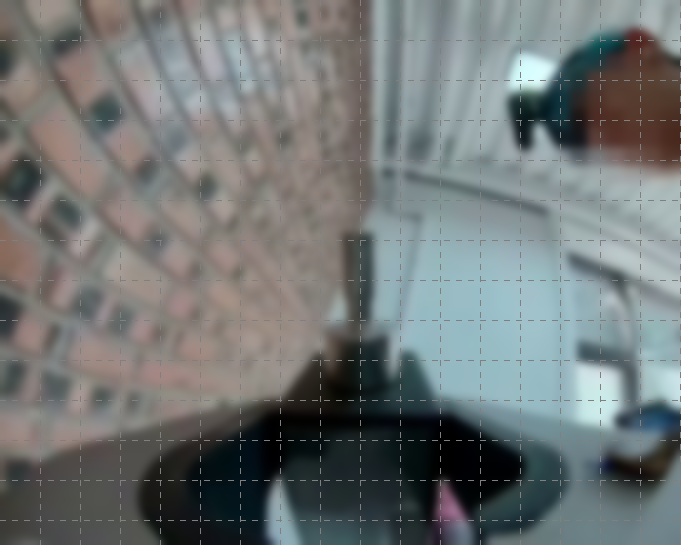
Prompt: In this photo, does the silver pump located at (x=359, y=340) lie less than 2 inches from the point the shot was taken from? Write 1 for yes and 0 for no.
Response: 0

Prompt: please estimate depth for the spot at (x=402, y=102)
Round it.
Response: 40 inches.

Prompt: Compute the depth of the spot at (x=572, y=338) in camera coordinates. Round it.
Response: 34 inches.

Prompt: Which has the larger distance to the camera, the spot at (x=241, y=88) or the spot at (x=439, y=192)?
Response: The spot at (x=439, y=192).

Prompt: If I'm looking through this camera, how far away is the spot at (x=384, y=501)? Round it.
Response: 3 inches.

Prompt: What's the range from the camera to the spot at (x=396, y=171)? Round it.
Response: 56 inches.

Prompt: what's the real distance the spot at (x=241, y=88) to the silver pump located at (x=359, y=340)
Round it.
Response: 20 inches.

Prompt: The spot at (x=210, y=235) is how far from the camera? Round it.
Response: 16 inches.

